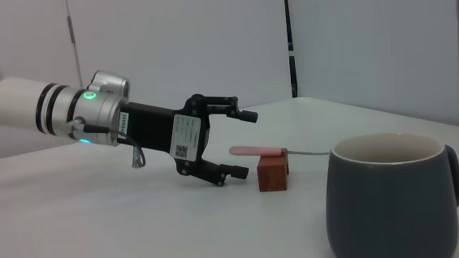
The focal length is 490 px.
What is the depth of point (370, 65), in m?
0.84
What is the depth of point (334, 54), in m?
0.92
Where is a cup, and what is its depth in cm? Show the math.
Position in the image: (394, 184)
Opposite edges: (326, 208), (456, 208)
Apparent span = 456 - 326 = 130 px
Real span ≈ 8.8 cm
Distance from the camera = focal length * real span / apparent span = 490 * 8.8 / 130 = 33.2 cm
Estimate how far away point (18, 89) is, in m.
0.53
